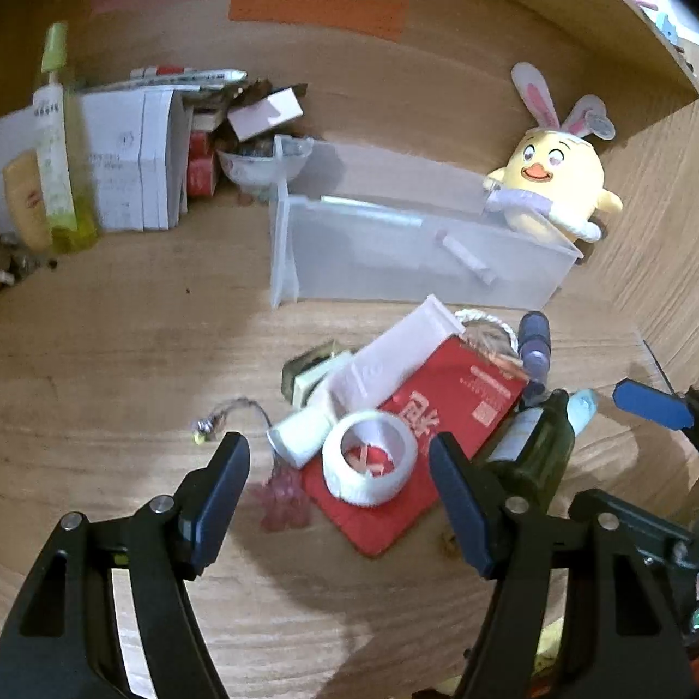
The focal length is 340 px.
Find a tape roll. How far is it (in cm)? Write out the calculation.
Location: (377, 429)
Edge pixels: (324, 442), (410, 473)
Span in the image = √((410 − 324)² + (473 − 442)²) = 91 px
Physical span ≈ 3.7 cm
Distance from the camera = focal length × physical span / span in the image = 340 × 3.7 / 91 = 13.8 cm
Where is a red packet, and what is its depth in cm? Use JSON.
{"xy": [459, 392], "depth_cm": 16.8}
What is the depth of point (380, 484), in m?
0.12
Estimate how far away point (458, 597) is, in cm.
11.6
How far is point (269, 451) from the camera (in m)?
0.15
